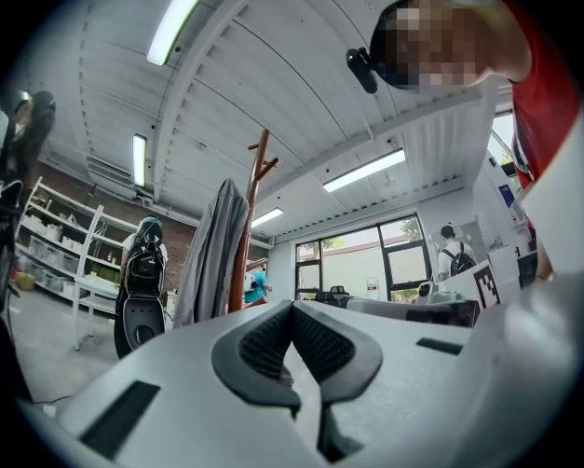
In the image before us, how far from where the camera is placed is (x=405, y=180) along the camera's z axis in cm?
214.1

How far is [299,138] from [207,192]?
7.036 ft

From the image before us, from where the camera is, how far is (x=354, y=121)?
135.0 cm

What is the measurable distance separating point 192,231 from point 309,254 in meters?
3.439

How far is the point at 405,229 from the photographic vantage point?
2737mm

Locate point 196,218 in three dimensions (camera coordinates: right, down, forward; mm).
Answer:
(-2461, -401, 3239)

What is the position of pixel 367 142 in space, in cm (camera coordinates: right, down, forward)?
(92.9, -113.6, 143.4)

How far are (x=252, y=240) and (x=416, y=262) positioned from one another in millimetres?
4365

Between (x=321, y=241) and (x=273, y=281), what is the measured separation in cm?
209.6

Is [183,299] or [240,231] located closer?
[183,299]

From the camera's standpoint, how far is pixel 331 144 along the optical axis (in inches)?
67.12

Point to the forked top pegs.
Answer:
[266,165]

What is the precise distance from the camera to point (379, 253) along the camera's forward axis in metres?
3.034

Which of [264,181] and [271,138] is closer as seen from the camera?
[271,138]

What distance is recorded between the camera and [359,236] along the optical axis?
11.461 feet

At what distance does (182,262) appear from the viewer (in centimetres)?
291.9

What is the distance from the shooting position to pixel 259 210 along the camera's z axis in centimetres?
335.8

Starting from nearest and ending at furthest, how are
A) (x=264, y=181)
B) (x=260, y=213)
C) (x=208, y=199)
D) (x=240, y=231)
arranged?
(x=240, y=231) → (x=264, y=181) → (x=208, y=199) → (x=260, y=213)
